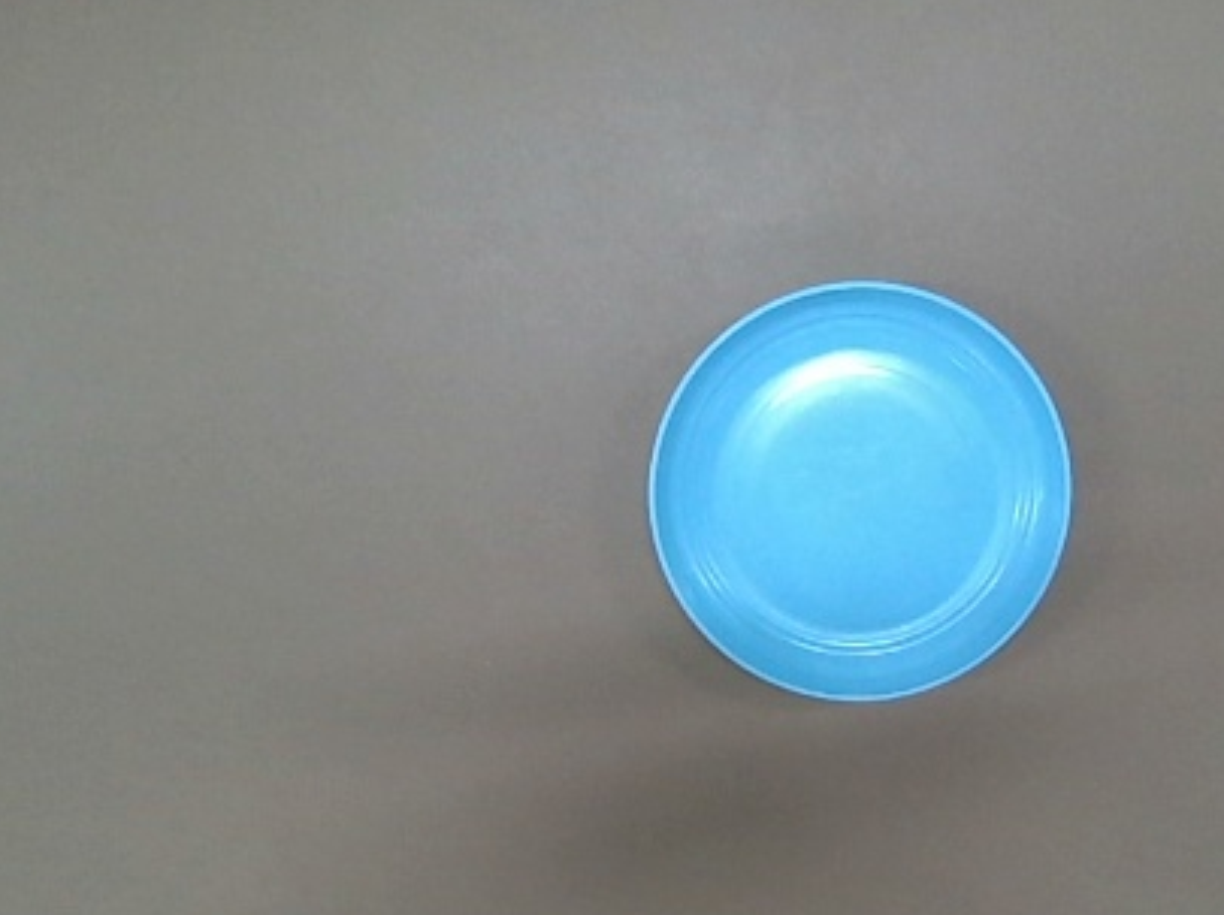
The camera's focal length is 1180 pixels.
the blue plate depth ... 565 millimetres.
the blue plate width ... 198 millimetres.
